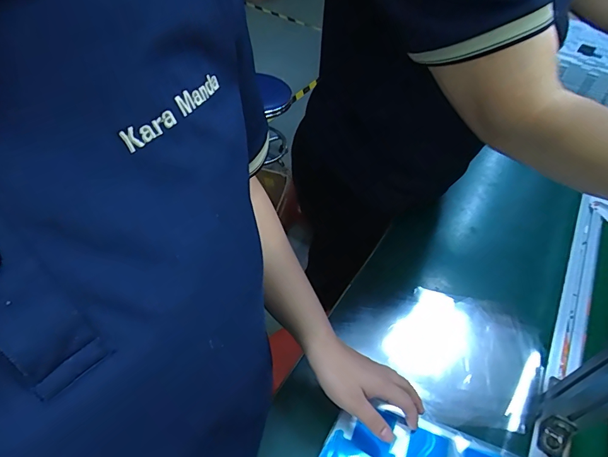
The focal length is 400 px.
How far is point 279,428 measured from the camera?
478 mm

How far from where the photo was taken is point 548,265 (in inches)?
29.80

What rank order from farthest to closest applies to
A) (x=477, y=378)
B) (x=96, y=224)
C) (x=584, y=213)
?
(x=584, y=213), (x=477, y=378), (x=96, y=224)

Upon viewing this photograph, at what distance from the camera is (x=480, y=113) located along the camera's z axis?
1.316 feet

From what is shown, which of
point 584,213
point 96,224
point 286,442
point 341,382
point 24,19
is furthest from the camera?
point 584,213

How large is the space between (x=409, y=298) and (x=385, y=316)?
0.165 feet

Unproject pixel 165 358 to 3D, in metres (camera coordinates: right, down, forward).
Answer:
(-0.064, 0.060, 0.182)

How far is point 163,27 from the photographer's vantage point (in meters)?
0.176

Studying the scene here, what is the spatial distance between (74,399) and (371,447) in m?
0.389

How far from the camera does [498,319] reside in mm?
607

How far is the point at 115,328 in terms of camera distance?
0.536ft

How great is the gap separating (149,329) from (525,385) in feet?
1.819

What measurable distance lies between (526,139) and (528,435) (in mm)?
370

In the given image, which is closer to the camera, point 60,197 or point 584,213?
point 60,197

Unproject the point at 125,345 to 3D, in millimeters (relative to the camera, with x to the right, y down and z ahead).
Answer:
(-75, 49, 167)

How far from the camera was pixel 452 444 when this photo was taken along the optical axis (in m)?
0.450

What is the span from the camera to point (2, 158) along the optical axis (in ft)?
0.443

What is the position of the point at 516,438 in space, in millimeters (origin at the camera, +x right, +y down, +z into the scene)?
(263, 260, 492)

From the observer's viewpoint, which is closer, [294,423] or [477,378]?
[294,423]

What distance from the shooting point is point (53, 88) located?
0.474ft

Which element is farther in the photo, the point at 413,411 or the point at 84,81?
the point at 413,411

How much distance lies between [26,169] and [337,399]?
369 millimetres

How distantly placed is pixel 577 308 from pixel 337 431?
44.6 centimetres
